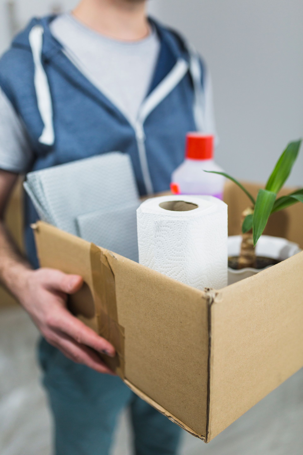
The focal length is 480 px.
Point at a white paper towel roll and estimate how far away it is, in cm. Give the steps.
Location: (185, 239)
Opposite edges: (143, 202), (226, 276)
Span in pixels = √((226 - 143)² + (276 - 202)²) = 111 px
Physical span ≈ 13.0 cm
Distance from the camera = focal length · physical span / span in pixels = 480 · 13.0 / 111 = 56.2 cm
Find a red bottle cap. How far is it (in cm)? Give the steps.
Location: (199, 146)
Opposite edges: (186, 140), (213, 152)
Span in pixels = √((213 - 186)² + (152 - 140)²) = 30 px
Physical span ≈ 4.6 cm
Distance from the camera = focal length · physical span / span in pixels = 480 · 4.6 / 30 = 73.6 cm
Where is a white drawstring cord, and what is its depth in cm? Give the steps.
Location: (42, 86)
Opposite edges: (34, 26), (49, 144)
Span in pixels = √((49 - 34)² + (144 - 26)²) = 119 px
Physical span ≈ 21.2 cm
Distance from the camera = focal length · physical span / span in pixels = 480 · 21.2 / 119 = 85.5 cm
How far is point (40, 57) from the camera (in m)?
0.859
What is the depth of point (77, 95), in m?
0.886
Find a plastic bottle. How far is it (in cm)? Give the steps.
Location: (196, 168)
Opposite edges: (197, 194), (200, 133)
Span in pixels = √((200 - 197)² + (194 - 133)²) = 61 px
Physical span ≈ 9.8 cm
Distance from the camera = focal length · physical span / span in pixels = 480 · 9.8 / 61 = 77.1 cm
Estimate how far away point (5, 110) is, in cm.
84.5
